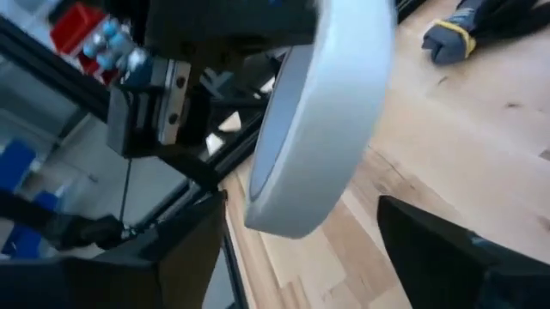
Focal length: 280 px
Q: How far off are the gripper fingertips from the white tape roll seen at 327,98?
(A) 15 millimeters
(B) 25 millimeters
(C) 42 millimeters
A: (C)
